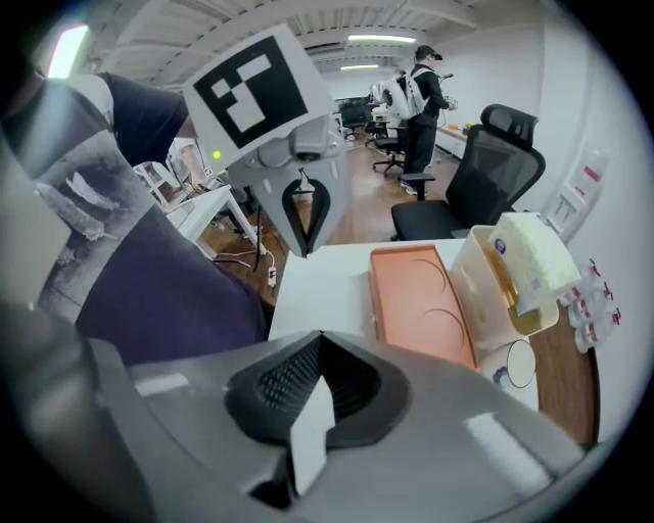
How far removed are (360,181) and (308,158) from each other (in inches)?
99.57

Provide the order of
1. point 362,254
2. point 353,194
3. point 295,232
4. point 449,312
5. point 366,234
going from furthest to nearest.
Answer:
point 353,194
point 366,234
point 362,254
point 449,312
point 295,232

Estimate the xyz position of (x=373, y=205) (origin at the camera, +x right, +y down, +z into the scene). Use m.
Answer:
(0.590, -0.667, 1.849)

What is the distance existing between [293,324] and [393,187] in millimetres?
2318

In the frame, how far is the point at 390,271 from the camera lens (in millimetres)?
280

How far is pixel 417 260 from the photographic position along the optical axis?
281mm

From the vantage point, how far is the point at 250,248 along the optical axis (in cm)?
178.5

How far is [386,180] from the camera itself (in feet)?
7.153

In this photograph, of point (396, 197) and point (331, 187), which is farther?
point (396, 197)

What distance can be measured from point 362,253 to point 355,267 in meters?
0.049

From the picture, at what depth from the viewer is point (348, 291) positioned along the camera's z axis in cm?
34.6

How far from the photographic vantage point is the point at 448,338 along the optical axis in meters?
0.188

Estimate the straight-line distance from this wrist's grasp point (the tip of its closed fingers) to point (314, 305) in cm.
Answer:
24.1

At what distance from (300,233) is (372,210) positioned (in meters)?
1.826

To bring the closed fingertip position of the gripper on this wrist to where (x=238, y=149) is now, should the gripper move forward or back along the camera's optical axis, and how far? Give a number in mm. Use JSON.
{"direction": "back", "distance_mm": 38}

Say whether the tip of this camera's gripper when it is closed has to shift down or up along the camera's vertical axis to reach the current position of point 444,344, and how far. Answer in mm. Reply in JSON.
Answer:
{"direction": "down", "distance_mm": 79}

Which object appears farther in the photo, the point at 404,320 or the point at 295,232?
the point at 404,320

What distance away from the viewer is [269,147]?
96mm

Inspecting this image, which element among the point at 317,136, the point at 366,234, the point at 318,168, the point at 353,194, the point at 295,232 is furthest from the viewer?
the point at 353,194

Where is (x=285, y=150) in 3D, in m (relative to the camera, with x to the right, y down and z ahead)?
(-0.031, -0.081, 0.100)

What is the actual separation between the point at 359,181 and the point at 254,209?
5.706 feet

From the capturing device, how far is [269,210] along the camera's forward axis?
13.8 centimetres

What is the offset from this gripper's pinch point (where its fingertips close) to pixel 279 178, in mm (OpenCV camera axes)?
(-33, -122, 14)

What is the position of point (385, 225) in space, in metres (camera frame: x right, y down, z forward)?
(0.647, -0.366, 1.612)

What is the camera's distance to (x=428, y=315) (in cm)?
21.8

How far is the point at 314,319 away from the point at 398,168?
2995mm

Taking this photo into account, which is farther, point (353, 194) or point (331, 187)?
point (353, 194)
